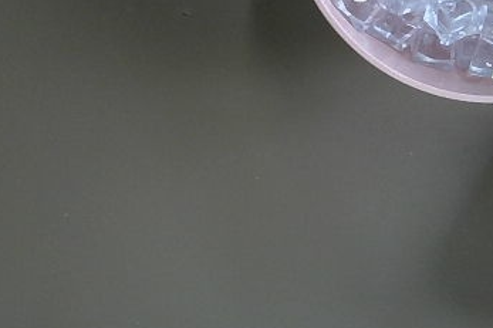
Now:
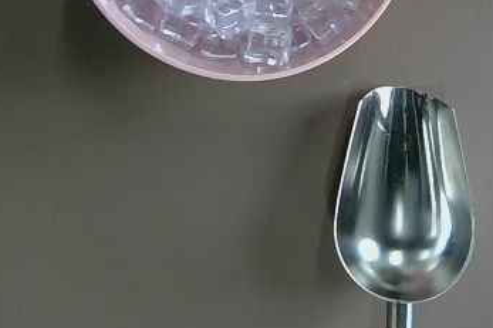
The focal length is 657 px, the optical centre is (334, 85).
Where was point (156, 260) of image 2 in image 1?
[331, 263]
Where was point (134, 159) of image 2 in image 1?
[316, 155]
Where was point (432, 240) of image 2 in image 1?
out of view
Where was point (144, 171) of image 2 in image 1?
[325, 168]
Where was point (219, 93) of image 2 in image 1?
[414, 90]
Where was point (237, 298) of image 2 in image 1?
[412, 313]
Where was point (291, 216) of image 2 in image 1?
[480, 233]
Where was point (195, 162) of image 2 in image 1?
[380, 164]
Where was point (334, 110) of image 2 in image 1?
out of view
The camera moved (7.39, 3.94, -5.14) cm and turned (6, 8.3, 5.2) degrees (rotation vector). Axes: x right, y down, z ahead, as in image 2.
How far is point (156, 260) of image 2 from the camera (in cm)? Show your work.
Same point in image 1: (331, 263)
Lens distortion: small
Without the rotation = (331, 263) rotated by (-6, -8.3, -5.2) degrees = (254, 345)
Shift in x = 254 - 156 = 98 px
Pixels from centre = 254 - 334 = -80 px
Depth = (focal length * move right - pixels from centre * move ahead) / shift = (657 * 7.39 - (-80) * (-5.14)) / 98 = (4855.23 - 411.2) / 98 = 4444.03 / 98 = 45.3 cm
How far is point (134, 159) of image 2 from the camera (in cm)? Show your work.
Same point in image 1: (316, 155)
Lens distortion: small
Without the rotation = (316, 155) rotated by (-6, -8.3, -5.2) degrees = (228, 233)
Shift in x = 228 - 134 = 94 px
Pixels from centre = 228 - 334 = -106 px
Depth = (focal length * move right - pixels from centre * move ahead) / shift = (657 * 7.39 - (-106) * (-5.14)) / 94 = (4855.23 - 544.84) / 94 = 4310.39 / 94 = 45.9 cm
